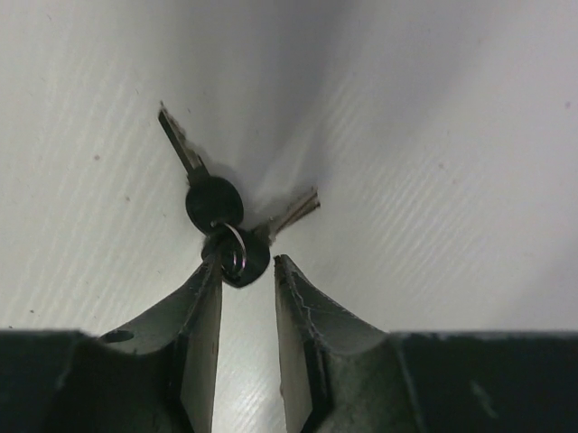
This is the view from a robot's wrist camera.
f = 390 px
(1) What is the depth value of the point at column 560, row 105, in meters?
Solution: 0.154
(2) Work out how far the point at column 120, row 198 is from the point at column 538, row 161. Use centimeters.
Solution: 17.0
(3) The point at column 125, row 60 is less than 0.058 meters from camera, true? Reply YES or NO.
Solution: NO
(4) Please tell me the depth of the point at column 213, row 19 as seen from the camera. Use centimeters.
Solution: 13.4
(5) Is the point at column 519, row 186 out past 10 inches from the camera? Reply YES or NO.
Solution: NO
